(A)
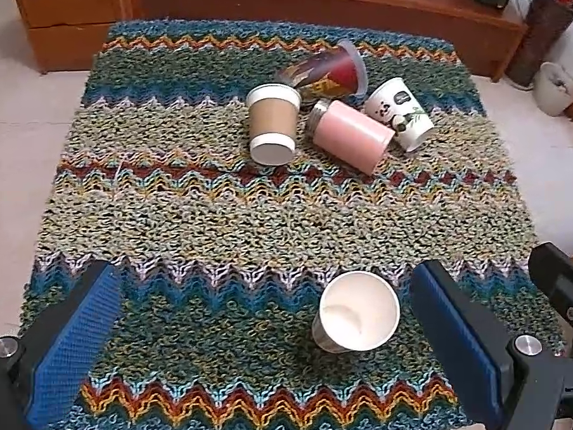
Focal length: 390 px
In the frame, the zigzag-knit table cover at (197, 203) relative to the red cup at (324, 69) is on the left.
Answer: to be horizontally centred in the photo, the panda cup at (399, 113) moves left.
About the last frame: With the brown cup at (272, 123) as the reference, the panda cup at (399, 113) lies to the right in the picture.
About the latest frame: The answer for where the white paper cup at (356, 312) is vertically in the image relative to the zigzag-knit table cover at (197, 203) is down.
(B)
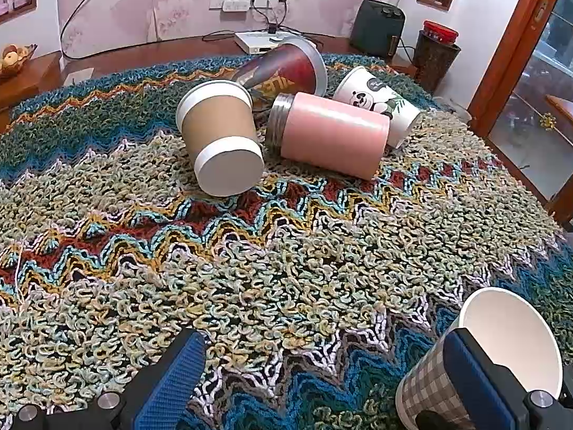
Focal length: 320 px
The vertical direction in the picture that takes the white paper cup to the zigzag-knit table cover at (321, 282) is down.
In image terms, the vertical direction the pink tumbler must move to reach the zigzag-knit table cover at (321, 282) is down.
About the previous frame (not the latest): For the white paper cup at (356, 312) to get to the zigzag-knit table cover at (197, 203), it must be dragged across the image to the left.
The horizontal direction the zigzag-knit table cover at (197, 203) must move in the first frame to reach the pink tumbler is right.
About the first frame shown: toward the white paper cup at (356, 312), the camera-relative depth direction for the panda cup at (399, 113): closer
